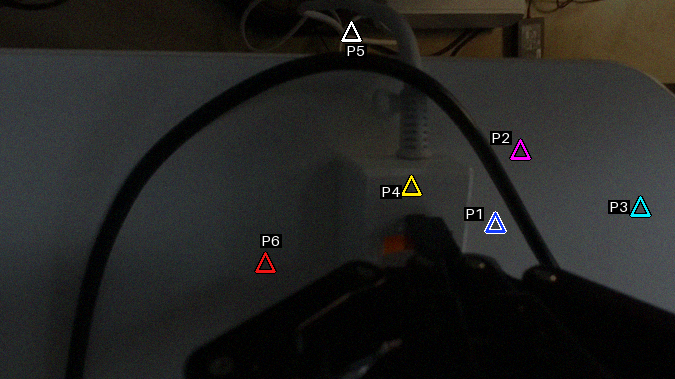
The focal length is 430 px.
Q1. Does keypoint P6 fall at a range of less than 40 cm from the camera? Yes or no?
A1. yes

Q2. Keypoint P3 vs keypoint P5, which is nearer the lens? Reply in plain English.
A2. Of keypoint P3 and keypoint P5, the camera is closer to keypoint P3.

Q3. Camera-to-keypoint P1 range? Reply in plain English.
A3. By my estimate, keypoint P1 is 22.2 cm from the camera.

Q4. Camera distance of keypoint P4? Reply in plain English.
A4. The distance between the lens and keypoint P4 is 16.4 cm.

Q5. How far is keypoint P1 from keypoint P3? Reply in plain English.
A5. The real-world distance between keypoint P1 and keypoint P3 is approximately 9.2 cm.

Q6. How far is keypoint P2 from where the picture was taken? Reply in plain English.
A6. The camera is separated from keypoint P2 by 21.5 cm.

